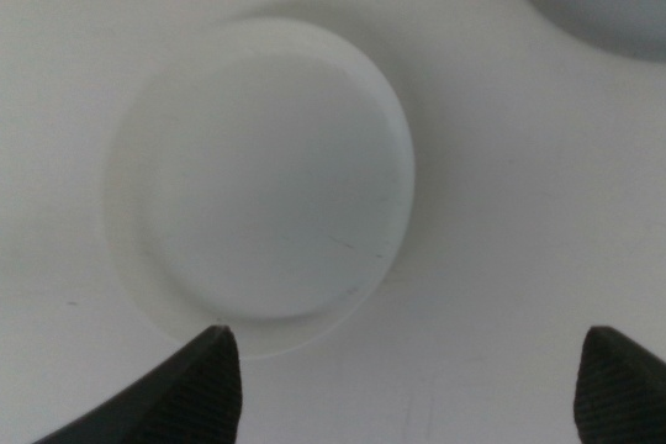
Operator: how far left right up down to get on the grey bowl seen at (655, 25)
Answer in a sentence.
Robot: Lining up the fingers on the grey bowl seen at (655, 25) means moving them 0.131 metres to the right and 0.069 metres up.
Operator: How far away is the white bowl seen at (260, 185) from the hand's fingertips? Answer in a sentence.
Robot: The white bowl seen at (260, 185) sits 0.218 metres from the gripper's fingertips.
Operator: What's the depth of the grey bowl seen at (655, 25) in this frame? Answer in a sentence.
Robot: From the viewpoint of this photo, the grey bowl seen at (655, 25) is 0.277 metres away.
